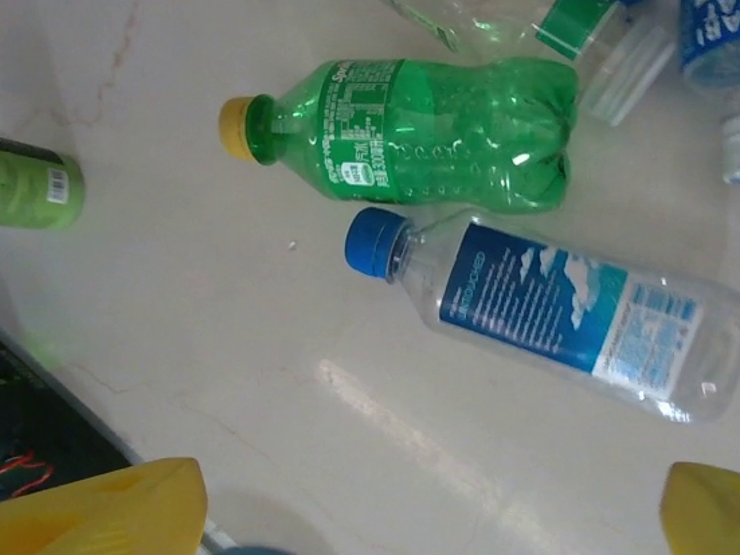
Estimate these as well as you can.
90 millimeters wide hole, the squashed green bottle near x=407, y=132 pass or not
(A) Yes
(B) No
(A)
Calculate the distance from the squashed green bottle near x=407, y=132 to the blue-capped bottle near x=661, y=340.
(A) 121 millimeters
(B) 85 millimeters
(A)
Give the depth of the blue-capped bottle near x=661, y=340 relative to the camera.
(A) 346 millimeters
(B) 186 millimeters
(B)
